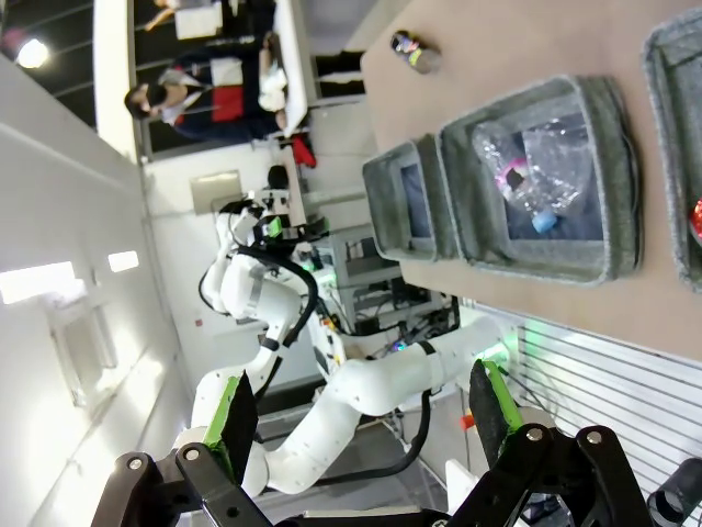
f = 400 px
Query: Compute the depth of the spot at pixel column 82, row 52 in camera coordinates. Answer in cm.
Result: about 432cm
Query: Compute the depth of the spot at pixel column 66, row 359 in camera coordinates. Answer in cm.
Result: about 202cm
Query: Compute the depth of the spot at pixel column 19, row 368 in camera coordinates. Answer in cm.
Result: about 146cm
Query: Compute the depth of the spot at pixel column 70, row 133 in camera coordinates. Answer in cm.
Result: about 279cm
Query: Compute the depth of the spot at pixel column 92, row 42 in camera coordinates. Answer in cm.
Result: about 435cm
